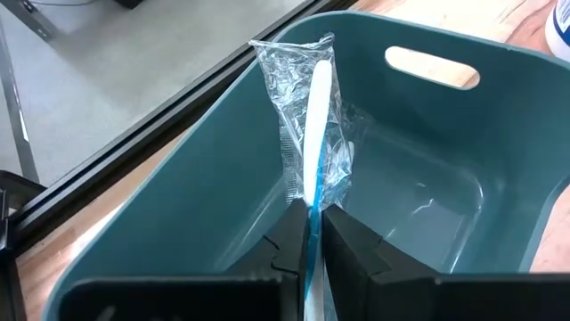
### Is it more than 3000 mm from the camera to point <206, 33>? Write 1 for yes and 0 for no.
0

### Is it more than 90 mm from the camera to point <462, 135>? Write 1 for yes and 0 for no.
1

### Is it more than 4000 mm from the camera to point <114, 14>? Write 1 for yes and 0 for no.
0

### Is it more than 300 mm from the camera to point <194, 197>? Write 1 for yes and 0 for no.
0

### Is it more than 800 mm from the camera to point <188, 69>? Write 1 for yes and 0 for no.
1

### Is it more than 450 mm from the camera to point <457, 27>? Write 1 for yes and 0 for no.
0

